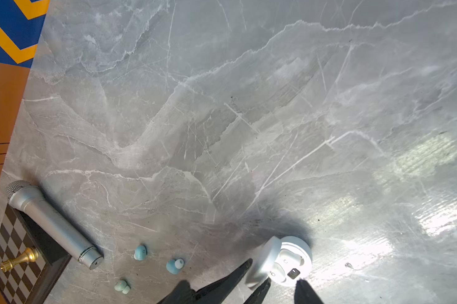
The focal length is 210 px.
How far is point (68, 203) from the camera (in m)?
0.40
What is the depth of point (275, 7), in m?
0.19
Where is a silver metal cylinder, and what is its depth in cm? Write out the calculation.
Location: (25, 195)
Edge pixels: (9, 184), (102, 261)
Size in pixels = sqrt((102 - 9)**2 + (261 - 184)**2) = 121 px
True size ~ 22.9 cm
Depth = focal length * true size / size in pixels = 210 * 22.9 / 121 = 39.7 cm
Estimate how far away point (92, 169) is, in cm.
34.9
